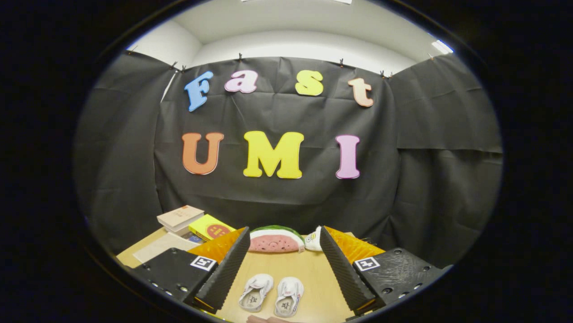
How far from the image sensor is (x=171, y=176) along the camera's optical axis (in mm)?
816

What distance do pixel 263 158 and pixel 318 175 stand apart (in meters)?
0.35

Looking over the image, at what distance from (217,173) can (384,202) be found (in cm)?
116.1

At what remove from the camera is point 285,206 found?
2.697 ft

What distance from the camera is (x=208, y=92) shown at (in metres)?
0.88

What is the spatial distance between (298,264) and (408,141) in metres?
1.08

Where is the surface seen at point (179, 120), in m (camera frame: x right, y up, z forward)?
(-0.847, 0.373, 0.868)

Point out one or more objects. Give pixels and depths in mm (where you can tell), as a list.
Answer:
- watermelon-slice plush (275,239): 542 mm
- wooden table (312,274)
- white plush (313,239): 575 mm

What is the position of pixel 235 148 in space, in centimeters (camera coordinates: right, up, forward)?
(-31.5, 9.2, 86.3)

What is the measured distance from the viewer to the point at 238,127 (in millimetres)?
874

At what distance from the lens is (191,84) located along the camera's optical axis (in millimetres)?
880

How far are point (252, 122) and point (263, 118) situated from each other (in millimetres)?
77

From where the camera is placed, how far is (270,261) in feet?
1.58

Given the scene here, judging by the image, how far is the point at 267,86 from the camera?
0.89m

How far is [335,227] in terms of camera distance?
32.70 inches
